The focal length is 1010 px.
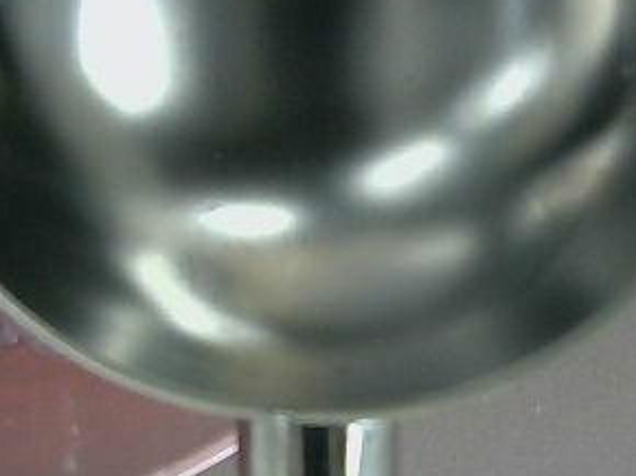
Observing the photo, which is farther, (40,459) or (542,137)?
(40,459)

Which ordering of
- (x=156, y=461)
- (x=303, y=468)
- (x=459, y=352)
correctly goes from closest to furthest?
(x=303, y=468) < (x=459, y=352) < (x=156, y=461)

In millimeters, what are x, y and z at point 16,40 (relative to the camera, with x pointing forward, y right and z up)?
(122, -37, 24)

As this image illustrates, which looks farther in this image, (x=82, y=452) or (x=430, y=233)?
(x=82, y=452)

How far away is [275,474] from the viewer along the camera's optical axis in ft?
0.34

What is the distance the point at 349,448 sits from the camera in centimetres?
10.4

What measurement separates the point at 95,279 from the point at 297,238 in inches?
1.07

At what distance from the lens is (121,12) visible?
13.2 centimetres

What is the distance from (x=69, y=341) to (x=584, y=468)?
0.732ft

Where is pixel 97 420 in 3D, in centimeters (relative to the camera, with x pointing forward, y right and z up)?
(17.6, -3.9, -3.2)

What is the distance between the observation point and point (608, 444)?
300 mm

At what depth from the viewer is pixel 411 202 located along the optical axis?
0.437ft

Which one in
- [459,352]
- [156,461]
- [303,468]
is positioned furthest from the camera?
[156,461]

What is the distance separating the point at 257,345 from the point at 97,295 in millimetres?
20

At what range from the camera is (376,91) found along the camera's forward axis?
13.7cm

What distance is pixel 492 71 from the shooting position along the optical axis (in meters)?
0.14

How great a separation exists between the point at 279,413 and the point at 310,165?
0.135 ft

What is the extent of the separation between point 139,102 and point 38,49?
1.5 centimetres

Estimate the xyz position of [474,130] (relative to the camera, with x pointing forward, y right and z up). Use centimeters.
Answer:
(13.5, 2.0, 1.4)

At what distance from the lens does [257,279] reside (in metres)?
0.13

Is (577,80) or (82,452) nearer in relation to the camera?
(577,80)

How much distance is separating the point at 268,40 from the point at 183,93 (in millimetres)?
14

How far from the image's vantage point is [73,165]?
0.409 feet
